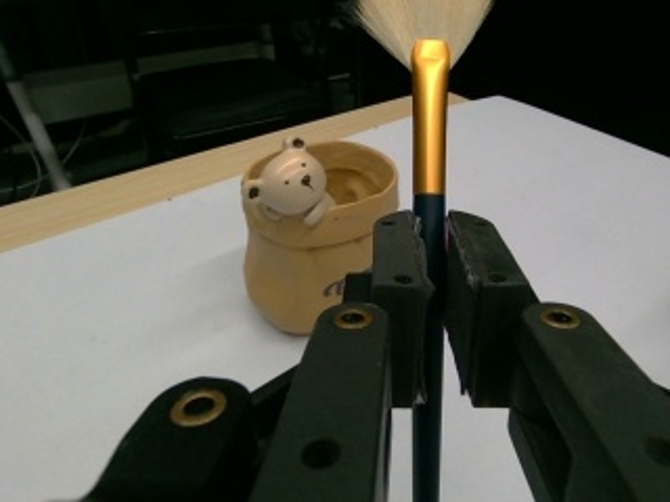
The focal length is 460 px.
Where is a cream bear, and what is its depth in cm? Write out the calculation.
Pixel: (287, 191)
Opposite edges: (269, 163), (323, 213)
Apparent span = sqrt((323 - 269)^2 + (213 - 163)^2) = 74 px
Physical span ≈ 3.0 cm
Distance from the camera = focal length * physical span / apparent span = 460 * 3.0 / 74 = 18.6 cm
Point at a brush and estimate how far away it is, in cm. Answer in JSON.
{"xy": [423, 30], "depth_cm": 9.7}
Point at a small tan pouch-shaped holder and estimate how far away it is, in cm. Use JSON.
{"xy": [302, 256], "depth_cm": 21.0}
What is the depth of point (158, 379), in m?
0.217
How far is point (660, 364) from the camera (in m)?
0.241
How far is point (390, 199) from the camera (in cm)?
22.3
